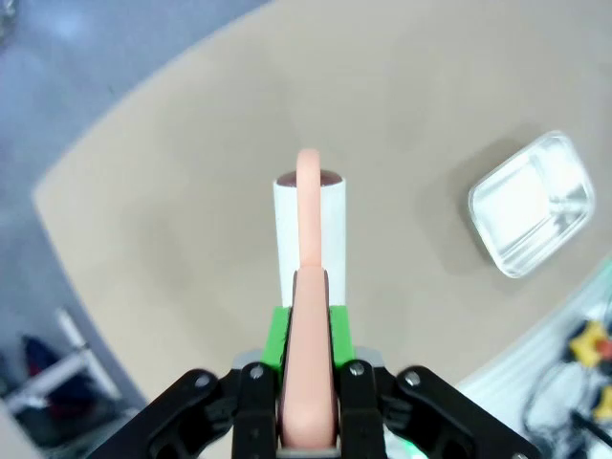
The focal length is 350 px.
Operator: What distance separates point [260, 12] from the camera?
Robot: approx. 40.7 cm
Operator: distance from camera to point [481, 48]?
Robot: approx. 40.3 cm
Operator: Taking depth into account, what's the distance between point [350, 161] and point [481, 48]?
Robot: approx. 26.5 cm
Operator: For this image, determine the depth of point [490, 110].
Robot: approx. 40.9 cm
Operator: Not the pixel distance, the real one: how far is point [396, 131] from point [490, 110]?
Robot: approx. 14.4 cm
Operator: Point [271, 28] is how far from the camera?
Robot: approx. 40.9 cm
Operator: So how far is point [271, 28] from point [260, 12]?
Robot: approx. 3.1 cm
